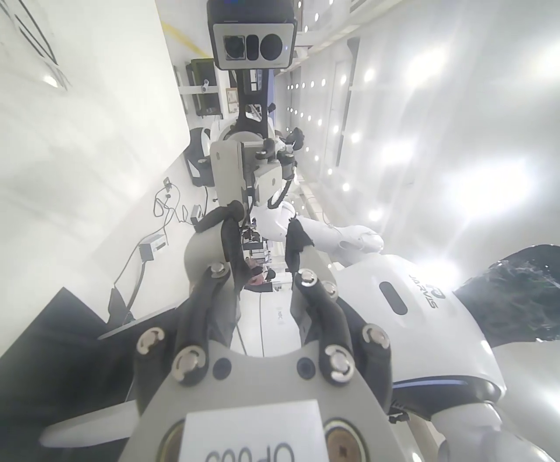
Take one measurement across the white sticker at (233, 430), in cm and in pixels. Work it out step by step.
Actual size ≈ 3.4 cm
Opposite edges: (182, 430), (323, 430)
Apparent size = 323 − 182 = 141 px
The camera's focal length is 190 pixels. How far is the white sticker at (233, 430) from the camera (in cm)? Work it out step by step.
Distance = focal length × actual size / apparent size = 190 × 3.4 / 141 = 4.6 cm
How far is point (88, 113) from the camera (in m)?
0.280
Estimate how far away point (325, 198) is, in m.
6.118
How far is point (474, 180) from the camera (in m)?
3.159
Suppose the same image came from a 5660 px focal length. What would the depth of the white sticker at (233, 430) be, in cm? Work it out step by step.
Distance = focal length × actual size / apparent size = 5660 × 3.4 / 141 = 136.5 cm
